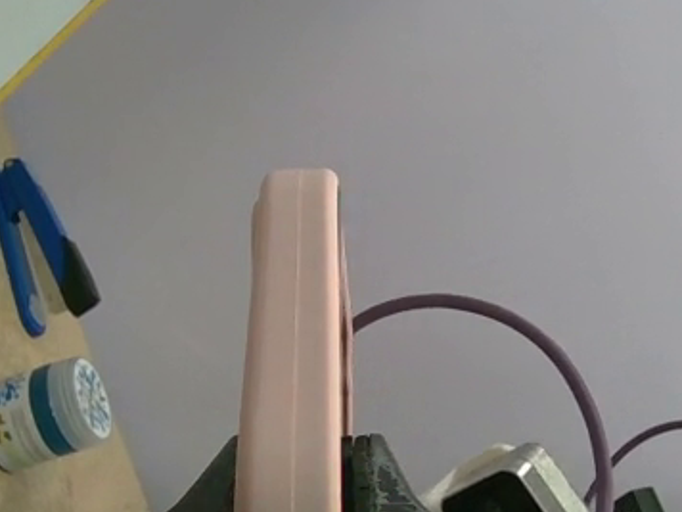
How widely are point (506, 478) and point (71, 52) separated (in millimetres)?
711

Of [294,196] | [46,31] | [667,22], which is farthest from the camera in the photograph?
[667,22]

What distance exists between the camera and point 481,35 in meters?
0.85

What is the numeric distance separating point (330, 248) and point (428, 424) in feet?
2.57

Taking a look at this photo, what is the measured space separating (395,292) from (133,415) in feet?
1.00

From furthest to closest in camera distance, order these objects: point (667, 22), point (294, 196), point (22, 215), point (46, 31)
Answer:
point (667, 22) → point (22, 215) → point (46, 31) → point (294, 196)

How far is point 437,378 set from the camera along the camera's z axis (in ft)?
2.85

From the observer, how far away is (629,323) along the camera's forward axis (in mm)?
865

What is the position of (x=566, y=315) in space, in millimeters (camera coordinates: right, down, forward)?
(238, 63, 864)

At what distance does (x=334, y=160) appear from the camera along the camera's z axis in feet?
2.80

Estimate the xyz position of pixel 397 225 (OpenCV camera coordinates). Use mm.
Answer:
(59, -31, 857)

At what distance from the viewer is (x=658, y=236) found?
85.9 centimetres

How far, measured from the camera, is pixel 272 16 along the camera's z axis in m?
0.84

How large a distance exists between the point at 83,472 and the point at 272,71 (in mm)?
428

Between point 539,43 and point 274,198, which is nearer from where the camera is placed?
point 274,198

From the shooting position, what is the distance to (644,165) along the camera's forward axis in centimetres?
85.5

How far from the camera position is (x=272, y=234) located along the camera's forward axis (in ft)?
0.38

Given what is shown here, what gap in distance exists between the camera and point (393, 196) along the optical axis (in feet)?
2.81

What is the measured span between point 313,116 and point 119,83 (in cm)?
19.8

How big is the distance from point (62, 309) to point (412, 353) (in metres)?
0.35

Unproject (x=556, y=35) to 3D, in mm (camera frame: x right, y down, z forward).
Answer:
(220, -223, 847)

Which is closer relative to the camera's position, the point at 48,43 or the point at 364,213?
the point at 48,43

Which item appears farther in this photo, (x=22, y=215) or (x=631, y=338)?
(x=631, y=338)
